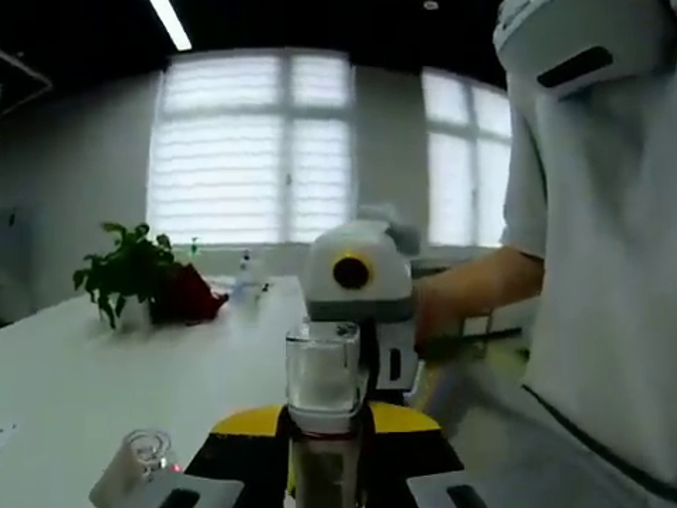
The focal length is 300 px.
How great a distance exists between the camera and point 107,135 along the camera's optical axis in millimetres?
1959

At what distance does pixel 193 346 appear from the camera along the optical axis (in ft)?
2.383

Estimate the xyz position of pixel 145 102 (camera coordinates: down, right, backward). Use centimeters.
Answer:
(-141.2, -169.5, -202.8)

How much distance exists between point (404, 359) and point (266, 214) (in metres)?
2.367

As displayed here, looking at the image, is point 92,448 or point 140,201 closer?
point 92,448

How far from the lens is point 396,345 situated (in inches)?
7.81

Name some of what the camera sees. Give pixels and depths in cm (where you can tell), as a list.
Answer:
- glass bottle (325, 452)
- small jar (137, 462): 13.0 cm
- potted plant (133, 283): 74.0 cm

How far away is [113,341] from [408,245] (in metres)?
0.888

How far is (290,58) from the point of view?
2.312 meters

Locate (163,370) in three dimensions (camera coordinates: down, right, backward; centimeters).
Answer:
(26.9, -40.2, -56.9)

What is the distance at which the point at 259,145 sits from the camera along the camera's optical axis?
2.358 meters

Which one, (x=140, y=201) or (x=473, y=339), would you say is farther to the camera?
(x=473, y=339)

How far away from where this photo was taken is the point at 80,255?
1.963 metres

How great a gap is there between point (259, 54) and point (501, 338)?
3798 millimetres

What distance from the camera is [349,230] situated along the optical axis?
0.675 feet

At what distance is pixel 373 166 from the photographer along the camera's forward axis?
2.515 metres

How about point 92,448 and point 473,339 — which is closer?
point 92,448

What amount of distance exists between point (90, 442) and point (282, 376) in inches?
16.95
